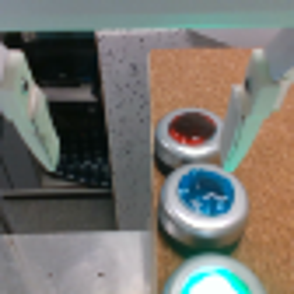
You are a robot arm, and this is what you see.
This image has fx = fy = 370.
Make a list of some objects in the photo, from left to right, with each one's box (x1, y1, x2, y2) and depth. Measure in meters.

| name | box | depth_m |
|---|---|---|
| black keyboard | [49, 102, 112, 189] | 2.107 |
| red silver push light | [154, 108, 224, 168] | 0.322 |
| glowing green push light | [164, 256, 266, 294] | 0.233 |

